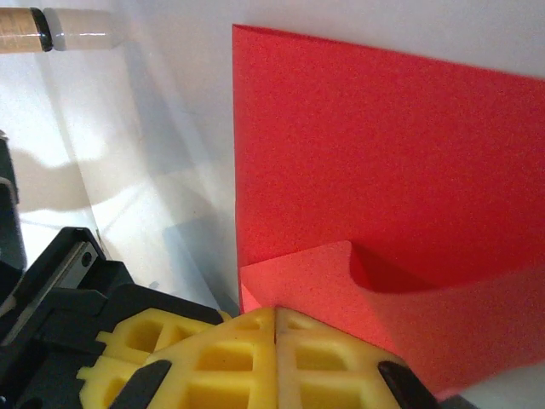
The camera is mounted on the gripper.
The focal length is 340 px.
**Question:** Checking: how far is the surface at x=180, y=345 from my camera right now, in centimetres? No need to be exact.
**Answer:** approx. 7cm

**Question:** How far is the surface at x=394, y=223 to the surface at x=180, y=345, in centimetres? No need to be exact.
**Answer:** approx. 5cm

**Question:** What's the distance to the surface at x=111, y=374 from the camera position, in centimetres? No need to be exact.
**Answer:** approx. 10cm

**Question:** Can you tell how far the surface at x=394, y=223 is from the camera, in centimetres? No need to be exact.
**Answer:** approx. 6cm

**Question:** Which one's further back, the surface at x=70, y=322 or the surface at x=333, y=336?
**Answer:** the surface at x=70, y=322

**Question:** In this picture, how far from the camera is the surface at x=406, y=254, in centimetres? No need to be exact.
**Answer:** approx. 6cm

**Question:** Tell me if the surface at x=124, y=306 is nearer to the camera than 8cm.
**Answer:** no

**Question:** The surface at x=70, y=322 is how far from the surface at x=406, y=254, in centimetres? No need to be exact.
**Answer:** approx. 10cm

